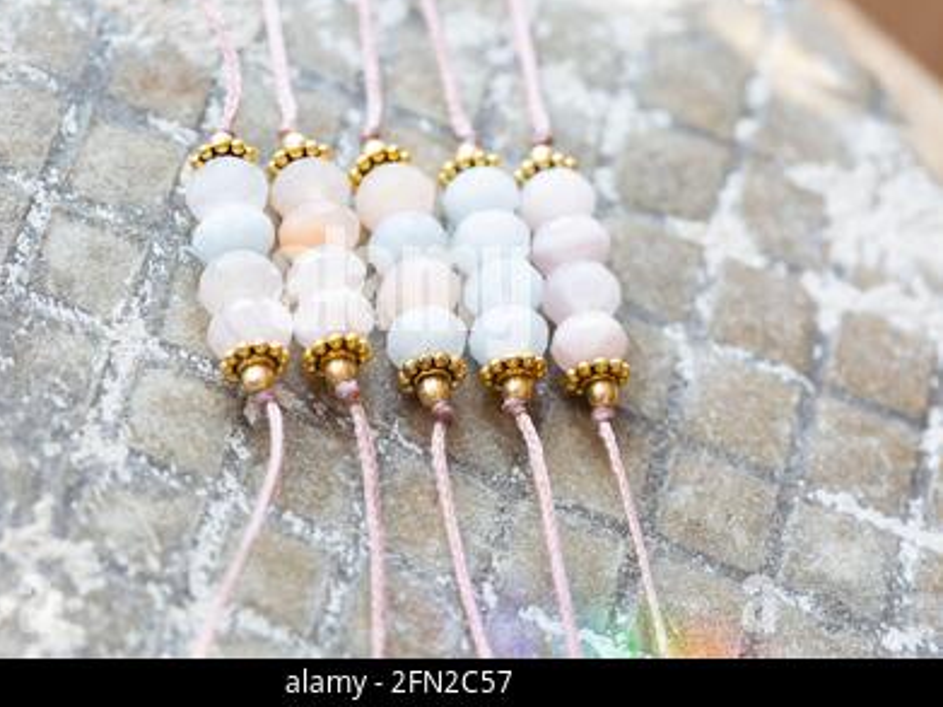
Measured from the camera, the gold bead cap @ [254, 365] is twenty-one centimetres away.
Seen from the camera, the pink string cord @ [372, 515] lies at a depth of twenty-one centimetres.
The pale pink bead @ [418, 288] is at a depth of twenty-two centimetres.
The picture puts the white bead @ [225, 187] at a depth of twenty-two centimetres.
